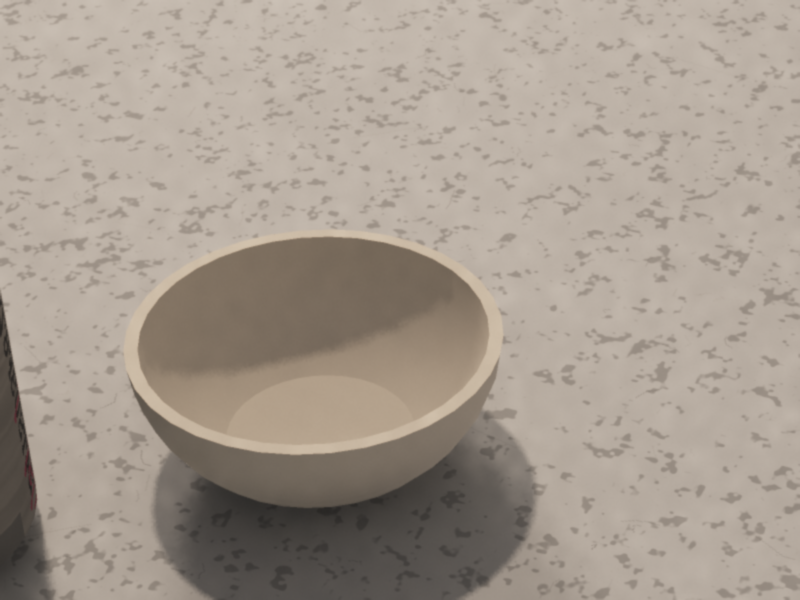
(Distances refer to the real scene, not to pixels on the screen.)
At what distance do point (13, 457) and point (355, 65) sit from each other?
225mm

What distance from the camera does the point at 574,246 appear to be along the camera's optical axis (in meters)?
0.511

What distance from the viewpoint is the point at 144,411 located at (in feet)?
1.368

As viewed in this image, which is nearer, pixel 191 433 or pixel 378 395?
pixel 191 433

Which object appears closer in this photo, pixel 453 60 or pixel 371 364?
pixel 371 364

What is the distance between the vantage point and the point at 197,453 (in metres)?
0.406

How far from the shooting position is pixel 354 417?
449 mm

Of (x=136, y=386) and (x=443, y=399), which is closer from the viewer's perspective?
(x=136, y=386)

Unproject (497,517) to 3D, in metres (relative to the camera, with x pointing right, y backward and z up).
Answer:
(0.021, -0.426, -0.047)

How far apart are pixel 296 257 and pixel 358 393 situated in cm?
3.5

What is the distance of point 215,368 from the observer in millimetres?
455

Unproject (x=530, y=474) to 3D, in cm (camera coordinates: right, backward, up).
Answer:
(2.9, -43.7, -3.9)

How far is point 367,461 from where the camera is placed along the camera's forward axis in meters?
0.400

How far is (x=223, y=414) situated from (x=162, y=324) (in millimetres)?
25

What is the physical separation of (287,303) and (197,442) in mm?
69

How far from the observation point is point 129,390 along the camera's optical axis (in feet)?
1.532

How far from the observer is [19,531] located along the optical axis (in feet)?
1.358
